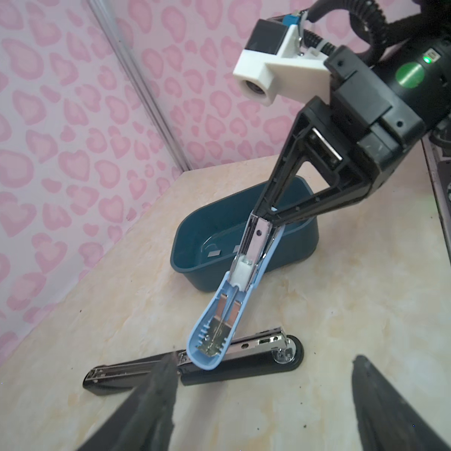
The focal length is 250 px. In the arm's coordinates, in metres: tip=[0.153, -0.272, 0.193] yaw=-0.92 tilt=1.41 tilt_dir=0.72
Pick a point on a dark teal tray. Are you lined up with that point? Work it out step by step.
Dark teal tray: pixel (210, 230)
Where the gripper would land if lowered straight down: below the image
Offset right in the image ≈ -0.171 m
Offset up in the image ≈ 0.355 m
Image right, in the arm's axes = (cos(yaw), sin(yaw)) = (cos(-0.92), sin(-0.92)) = (0.606, -0.796)
Image up, in the arm's axes = (-sin(yaw), cos(yaw)) = (0.796, 0.606)
Move = offset right · image right + offset up · image up = -0.171 · (0.606, -0.796) + 0.355 · (0.796, 0.606) = (0.179, 0.351) m
Goal = tip + move = (0.153, -0.272) + (0.179, 0.351) = (0.332, 0.079) m
Length of the move = √(0.179² + 0.351²) = 0.394 m
Lined up (within 0.02 m)? 0.394 ≥ 0.02, so no
